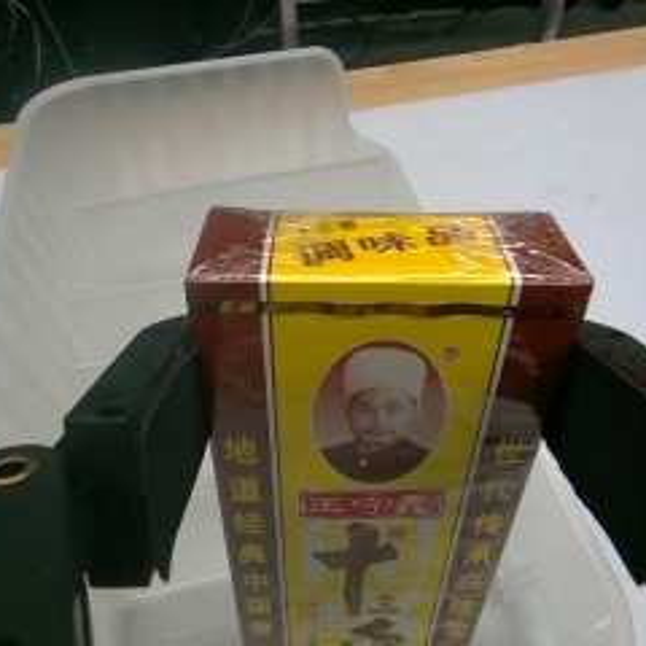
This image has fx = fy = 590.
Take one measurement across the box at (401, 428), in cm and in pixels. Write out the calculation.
True size ~ 5.1 cm
Edges: (214, 426), (536, 431)
Size in pixels = sqrt((536 - 214)**2 + (431 - 426)**2) = 322 px
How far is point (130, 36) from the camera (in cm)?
137.9
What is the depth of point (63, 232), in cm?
21.6
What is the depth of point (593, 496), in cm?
8.3
